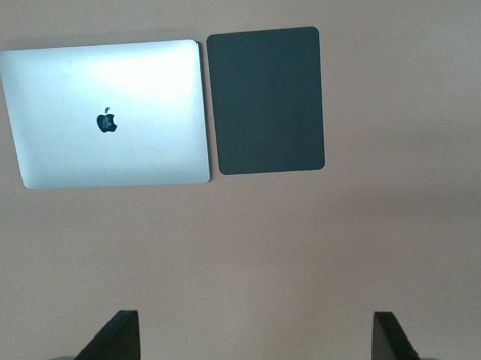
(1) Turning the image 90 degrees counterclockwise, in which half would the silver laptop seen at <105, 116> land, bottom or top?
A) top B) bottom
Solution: B
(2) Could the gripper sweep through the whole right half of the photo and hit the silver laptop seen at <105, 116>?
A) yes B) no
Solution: B
